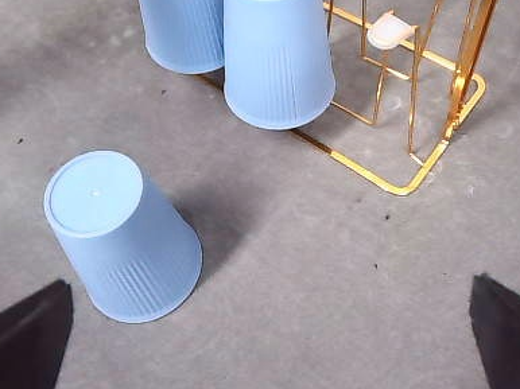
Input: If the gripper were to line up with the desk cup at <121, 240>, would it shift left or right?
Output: left
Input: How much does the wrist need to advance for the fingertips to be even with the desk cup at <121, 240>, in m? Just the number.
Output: 0.19
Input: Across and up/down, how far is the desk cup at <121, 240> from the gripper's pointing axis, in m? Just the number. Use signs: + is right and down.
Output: -0.08, 0.09
